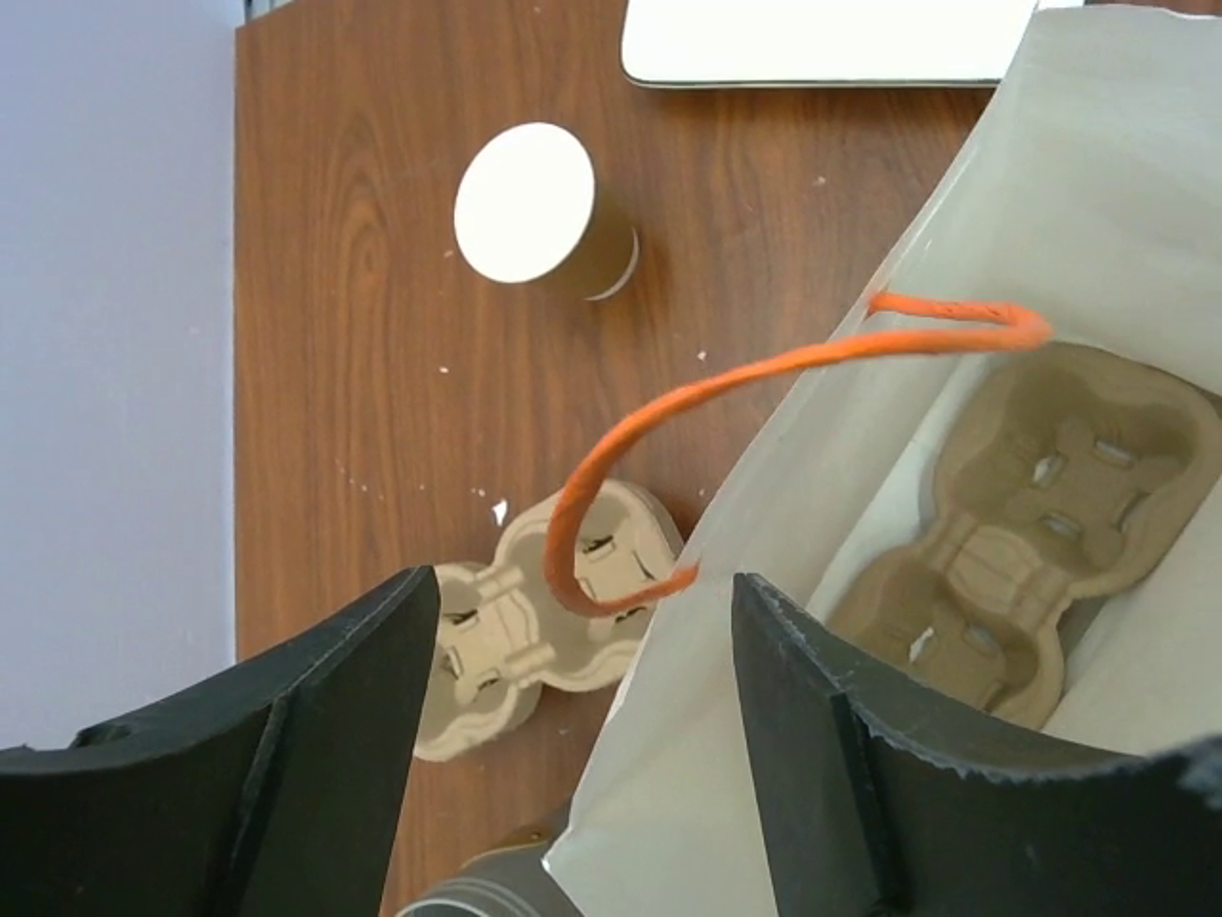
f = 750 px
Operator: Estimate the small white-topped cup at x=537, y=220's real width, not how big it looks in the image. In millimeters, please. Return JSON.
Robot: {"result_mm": 86}
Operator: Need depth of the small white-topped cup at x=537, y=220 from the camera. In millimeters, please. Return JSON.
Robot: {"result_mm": 403}
